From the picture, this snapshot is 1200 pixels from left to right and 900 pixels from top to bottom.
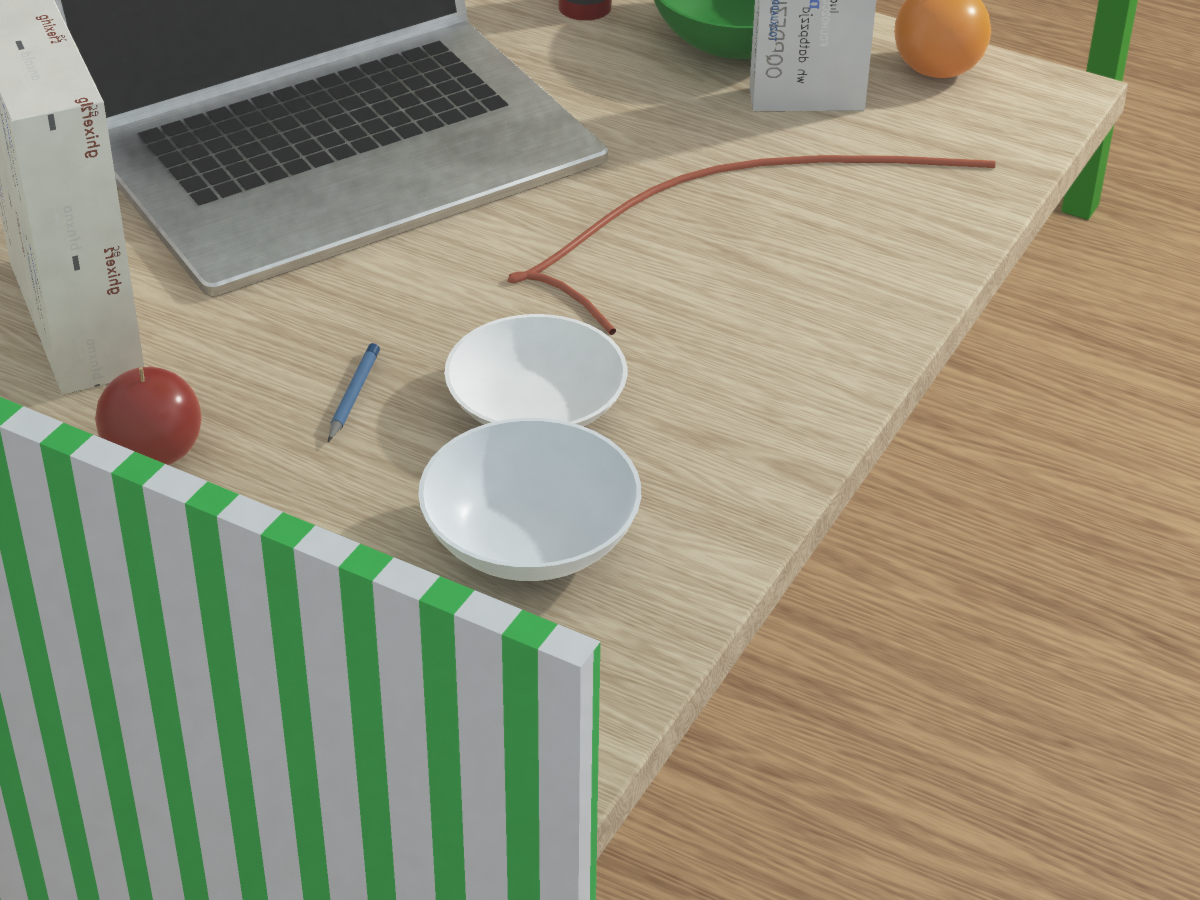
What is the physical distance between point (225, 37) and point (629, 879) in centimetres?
94.5

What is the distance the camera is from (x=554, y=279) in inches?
63.72

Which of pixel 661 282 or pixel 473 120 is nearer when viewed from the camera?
pixel 661 282

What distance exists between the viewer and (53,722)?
140.4cm

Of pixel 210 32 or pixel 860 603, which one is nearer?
pixel 210 32

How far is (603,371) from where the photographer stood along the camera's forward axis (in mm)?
1529

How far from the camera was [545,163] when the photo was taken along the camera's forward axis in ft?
5.634

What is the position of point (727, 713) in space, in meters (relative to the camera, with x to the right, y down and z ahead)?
(0.136, 0.280, 2.423)

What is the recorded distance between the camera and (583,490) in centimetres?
144.2

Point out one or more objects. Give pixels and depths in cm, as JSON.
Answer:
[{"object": "pen", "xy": [353, 389], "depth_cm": 151.9}, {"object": "box", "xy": [62, 201], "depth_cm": 143.1}]

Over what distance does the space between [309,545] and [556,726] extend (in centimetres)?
15.8

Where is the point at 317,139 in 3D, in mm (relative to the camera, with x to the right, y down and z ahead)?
(-215, -237, 1738)

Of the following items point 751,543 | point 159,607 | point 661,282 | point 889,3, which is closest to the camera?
point 159,607

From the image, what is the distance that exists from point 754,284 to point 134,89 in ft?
1.662

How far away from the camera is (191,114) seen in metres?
1.762

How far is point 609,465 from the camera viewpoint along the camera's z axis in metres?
1.433

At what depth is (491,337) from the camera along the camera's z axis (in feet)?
5.066

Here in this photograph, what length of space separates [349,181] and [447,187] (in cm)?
7.4
